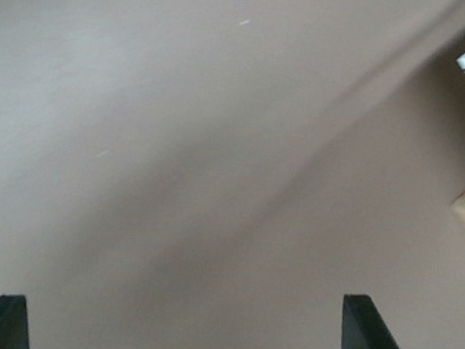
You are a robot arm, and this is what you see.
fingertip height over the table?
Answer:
About 286 mm
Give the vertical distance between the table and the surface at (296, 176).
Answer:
About 0 mm
